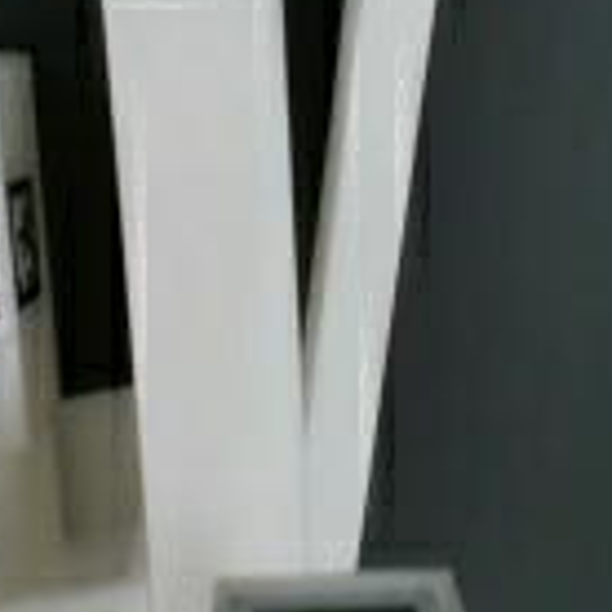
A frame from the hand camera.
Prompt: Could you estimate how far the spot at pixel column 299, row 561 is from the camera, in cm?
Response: 12.7 centimeters

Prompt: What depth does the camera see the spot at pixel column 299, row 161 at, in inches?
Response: 8.8 inches

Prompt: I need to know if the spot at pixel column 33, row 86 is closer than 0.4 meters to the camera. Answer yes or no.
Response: yes

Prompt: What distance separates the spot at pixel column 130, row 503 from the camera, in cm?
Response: 21.9 centimeters

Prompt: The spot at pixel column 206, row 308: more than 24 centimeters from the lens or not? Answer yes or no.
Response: no

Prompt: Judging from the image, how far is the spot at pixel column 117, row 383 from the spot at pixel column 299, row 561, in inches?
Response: 4.4 inches

